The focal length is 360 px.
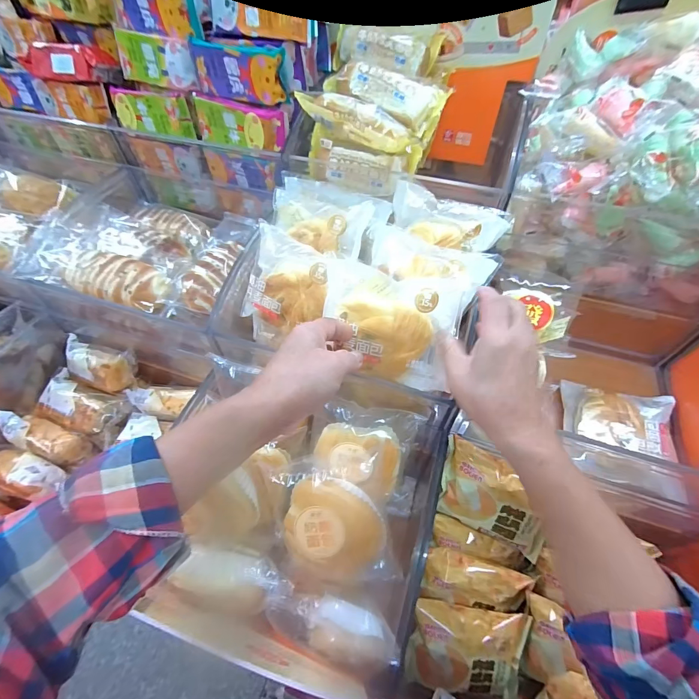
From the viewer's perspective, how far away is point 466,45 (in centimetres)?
51.6

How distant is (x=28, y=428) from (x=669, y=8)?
996mm

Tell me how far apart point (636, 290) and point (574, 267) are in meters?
0.081

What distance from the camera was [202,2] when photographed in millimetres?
485

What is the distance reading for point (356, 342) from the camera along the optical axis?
0.370 m

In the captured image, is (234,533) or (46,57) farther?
(46,57)

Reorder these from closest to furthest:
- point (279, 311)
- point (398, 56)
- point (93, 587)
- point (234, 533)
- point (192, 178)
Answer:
1. point (93, 587)
2. point (234, 533)
3. point (279, 311)
4. point (398, 56)
5. point (192, 178)

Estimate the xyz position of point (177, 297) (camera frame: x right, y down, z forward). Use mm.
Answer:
(-238, -73, 491)

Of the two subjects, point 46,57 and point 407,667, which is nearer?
point 407,667

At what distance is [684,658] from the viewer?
205 millimetres

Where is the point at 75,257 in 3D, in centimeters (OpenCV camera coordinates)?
(-37.7, -12.6, 48.8)

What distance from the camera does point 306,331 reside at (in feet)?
0.939

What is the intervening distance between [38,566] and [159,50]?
61.1cm

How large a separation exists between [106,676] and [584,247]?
152.0 centimetres

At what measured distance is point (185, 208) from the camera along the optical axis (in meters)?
0.632

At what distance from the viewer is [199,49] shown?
18.21 inches

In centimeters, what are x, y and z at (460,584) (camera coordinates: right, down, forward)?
(12.3, 26.0, 39.2)

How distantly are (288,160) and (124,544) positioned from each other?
1.549 ft

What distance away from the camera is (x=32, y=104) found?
624 mm

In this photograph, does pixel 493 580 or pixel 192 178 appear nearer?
pixel 493 580

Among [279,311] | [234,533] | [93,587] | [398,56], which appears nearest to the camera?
[93,587]

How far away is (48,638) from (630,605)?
1.141ft

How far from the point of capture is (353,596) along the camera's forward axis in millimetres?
357
